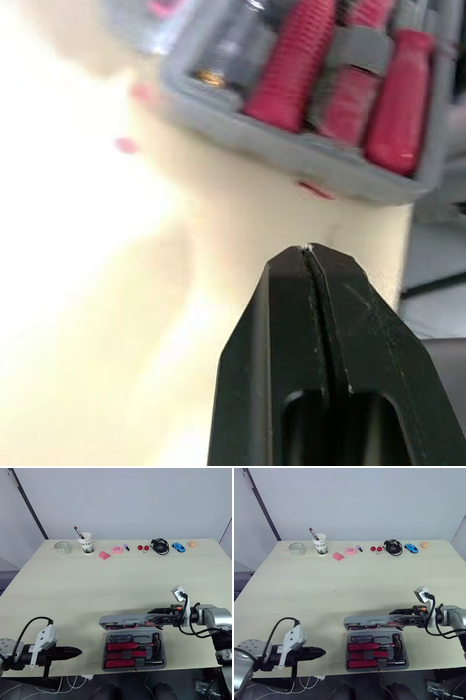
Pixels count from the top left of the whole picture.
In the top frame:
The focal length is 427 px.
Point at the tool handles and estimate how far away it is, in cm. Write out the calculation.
Position in the image: (296, 60)
Opposite edges: (273, 46), (320, 64)
Apparent span = √((320 − 273)² + (64 − 46)²) = 50 px
Actual span ≈ 2.2 cm
Distance = focal length × actual span / apparent span = 427 × 2.2 / 50 = 18.8 cm
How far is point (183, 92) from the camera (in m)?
0.157
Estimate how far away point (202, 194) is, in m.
0.157
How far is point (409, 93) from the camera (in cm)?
18.3
